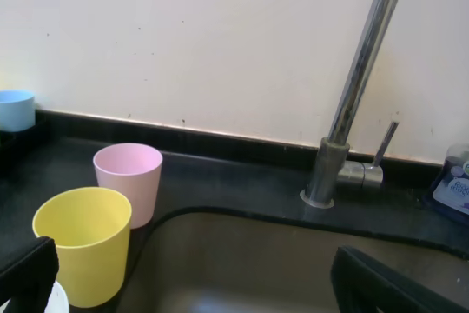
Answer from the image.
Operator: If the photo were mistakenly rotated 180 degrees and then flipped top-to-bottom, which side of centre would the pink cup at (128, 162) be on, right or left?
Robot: right
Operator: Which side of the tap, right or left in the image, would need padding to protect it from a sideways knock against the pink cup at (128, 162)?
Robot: left
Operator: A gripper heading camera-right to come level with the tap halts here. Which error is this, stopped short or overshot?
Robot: stopped short
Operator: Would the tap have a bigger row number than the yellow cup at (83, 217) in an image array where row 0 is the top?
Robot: no
